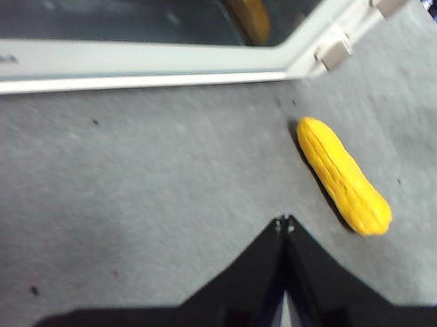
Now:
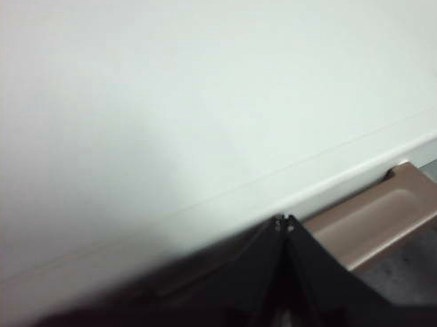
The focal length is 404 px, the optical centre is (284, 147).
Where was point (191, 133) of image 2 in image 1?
out of view
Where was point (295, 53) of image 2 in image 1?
out of view
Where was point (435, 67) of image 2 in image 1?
out of view
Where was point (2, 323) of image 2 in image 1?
out of view
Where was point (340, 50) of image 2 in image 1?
out of view
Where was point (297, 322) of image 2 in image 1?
on the gripper
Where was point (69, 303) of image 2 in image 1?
out of view
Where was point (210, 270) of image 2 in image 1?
out of view
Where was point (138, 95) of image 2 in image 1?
out of view
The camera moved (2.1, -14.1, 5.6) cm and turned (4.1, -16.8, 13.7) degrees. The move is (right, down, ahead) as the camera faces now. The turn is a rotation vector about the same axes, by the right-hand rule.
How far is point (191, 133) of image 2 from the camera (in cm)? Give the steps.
Same point in image 1: out of view, so can't triangulate
Depth by eye ~ 15.2 cm
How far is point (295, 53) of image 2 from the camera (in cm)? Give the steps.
Same point in image 1: out of view, so can't triangulate
Depth by eye ~ 20.0 cm
